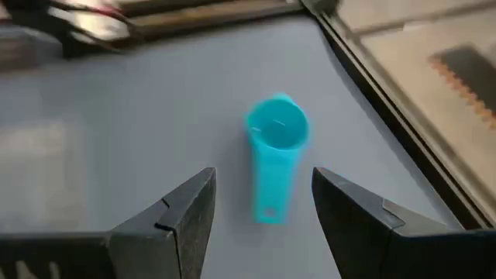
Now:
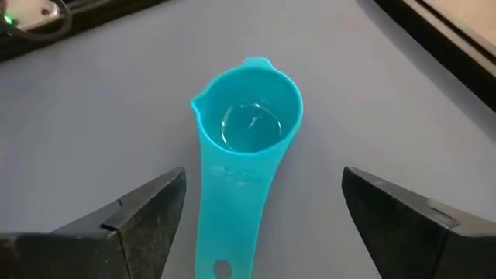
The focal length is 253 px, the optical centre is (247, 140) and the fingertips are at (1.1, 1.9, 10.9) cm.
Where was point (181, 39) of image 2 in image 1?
[219, 66]
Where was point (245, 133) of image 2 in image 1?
[274, 138]
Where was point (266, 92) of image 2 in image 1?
[286, 115]
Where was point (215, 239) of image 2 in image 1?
[268, 195]
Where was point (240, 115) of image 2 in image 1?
[270, 127]
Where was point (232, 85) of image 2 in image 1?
[269, 109]
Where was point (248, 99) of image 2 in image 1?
[275, 118]
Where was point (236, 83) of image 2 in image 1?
[271, 107]
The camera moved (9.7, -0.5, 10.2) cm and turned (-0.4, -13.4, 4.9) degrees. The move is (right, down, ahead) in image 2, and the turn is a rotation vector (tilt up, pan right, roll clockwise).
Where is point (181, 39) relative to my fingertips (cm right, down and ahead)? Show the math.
Same point in image 1: (219, 66)
Lens distortion: small
With the camera's turn undone = (219, 66) rotated by (0.4, 13.4, -4.9) degrees = (272, 64)
Shift in x = 272 - 181 = 91 px
Pixels from centre = 272 - 247 = 25 px
Depth = (focal length * move right - pixels from centre * move ahead) / shift = (253 * 9.7 - 25 * 10.2) / 91 = (2454.1 - 255) / 91 = 2199.1 / 91 = 24.2 cm
Right of the camera = (x - centre x) * depth / focal length = (181 - 247) * 24.2 / 253 = -6.3 cm
Down from the camera = (y - centre y) * depth / focal length = (39 - 140) * 24.2 / 253 = -9.7 cm
From the fingertips = (right, down, depth) - fingertips = (-6.3, -9.7, 24.2) - (1.1, 1.9, 10.9) = (-7.4, -11.6, 13.3) cm
Would closing now pinch that exact spot? no
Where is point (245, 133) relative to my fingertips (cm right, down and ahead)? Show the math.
Same point in image 1: (274, 138)
Lens distortion: small
With the camera's turn undone = (274, 138) rotated by (0.4, 13.4, -4.9) degrees = (336, 131)
Shift in x = 336 - 245 = 91 px
Pixels from centre = 336 - 247 = 89 px
Depth = (focal length * move right - pixels from centre * move ahead) / shift = (253 * 9.7 - 89 * 10.2) / 91 = (2454.1 - 907.8) / 91 = 1546.3 / 91 = 17.0 cm
Right of the camera = (x - centre x) * depth / focal length = (245 - 247) * 17.0 / 253 = -0.1 cm
Down from the camera = (y - centre y) * depth / focal length = (133 - 140) * 17.0 / 253 = -0.5 cm
From the fingertips = (right, down, depth) - fingertips = (-0.1, -0.5, 17.0) - (1.1, 1.9, 10.9) = (-1.2, -2.4, 6.1) cm
Would closing now pinch that exact spot? no
